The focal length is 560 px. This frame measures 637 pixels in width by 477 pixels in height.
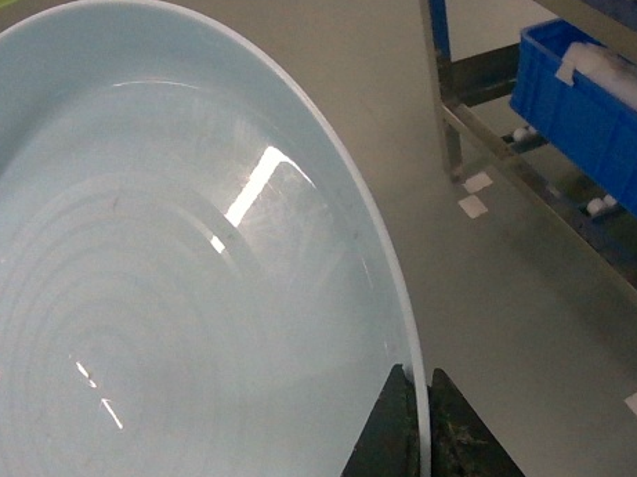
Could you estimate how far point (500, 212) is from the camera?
53.18 inches

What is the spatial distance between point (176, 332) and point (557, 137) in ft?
3.523

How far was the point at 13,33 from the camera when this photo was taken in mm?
140

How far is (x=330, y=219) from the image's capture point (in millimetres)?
112

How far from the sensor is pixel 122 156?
0.482 ft

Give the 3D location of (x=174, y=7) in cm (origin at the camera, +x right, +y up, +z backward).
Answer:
(-2.9, 4.8, -11.9)

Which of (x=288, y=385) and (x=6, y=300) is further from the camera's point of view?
(x=6, y=300)

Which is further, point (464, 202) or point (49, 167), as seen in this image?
point (464, 202)

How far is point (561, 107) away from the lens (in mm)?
1011

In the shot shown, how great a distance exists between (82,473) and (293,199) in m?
0.086

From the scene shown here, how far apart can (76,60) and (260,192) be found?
0.198 feet

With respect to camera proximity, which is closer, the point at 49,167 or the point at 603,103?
the point at 49,167

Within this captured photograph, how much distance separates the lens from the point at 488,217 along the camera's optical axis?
4.440ft

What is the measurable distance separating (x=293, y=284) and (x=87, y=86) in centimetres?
7.8

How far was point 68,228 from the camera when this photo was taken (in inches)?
6.06

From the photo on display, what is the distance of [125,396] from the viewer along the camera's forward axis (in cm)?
13.7

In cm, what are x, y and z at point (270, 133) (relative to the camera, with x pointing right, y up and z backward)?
(-1.0, 2.2, -12.0)

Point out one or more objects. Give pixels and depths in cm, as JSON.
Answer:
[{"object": "tray", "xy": [136, 332], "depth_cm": 13.8}]
